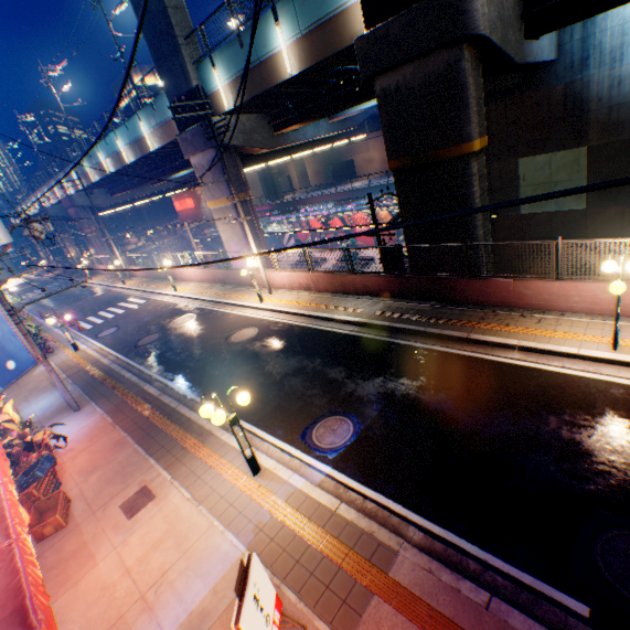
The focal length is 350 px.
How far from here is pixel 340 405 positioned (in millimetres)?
9791

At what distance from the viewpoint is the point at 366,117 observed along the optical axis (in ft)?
91.8

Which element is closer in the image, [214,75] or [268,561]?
[268,561]

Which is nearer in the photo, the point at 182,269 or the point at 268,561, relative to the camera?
the point at 268,561

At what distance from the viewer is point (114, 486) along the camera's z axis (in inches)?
360

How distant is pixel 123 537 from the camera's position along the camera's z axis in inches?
301

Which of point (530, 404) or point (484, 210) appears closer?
point (484, 210)

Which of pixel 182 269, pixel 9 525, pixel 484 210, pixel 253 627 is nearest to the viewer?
pixel 484 210

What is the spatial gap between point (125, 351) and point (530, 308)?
17820mm

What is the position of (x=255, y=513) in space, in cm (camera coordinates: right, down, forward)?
(-120, 399, 727)

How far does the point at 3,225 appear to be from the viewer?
34.7ft

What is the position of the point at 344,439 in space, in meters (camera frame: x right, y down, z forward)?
(0.72, 3.01, 8.63)

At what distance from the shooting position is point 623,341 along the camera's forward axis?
864 centimetres

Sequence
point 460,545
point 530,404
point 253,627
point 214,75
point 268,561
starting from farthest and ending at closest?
1. point 214,75
2. point 530,404
3. point 268,561
4. point 460,545
5. point 253,627

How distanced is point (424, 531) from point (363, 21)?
577 inches

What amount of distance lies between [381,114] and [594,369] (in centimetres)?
1054

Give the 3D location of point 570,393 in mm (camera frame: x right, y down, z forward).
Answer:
(5800, 1765, 7978)

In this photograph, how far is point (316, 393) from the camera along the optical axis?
10577 mm

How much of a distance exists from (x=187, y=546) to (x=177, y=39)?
22050mm

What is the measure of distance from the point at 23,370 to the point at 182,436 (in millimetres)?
13551

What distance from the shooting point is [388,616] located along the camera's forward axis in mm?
5156

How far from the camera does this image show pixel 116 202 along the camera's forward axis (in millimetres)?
44404

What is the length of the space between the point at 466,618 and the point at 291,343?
32.3 ft
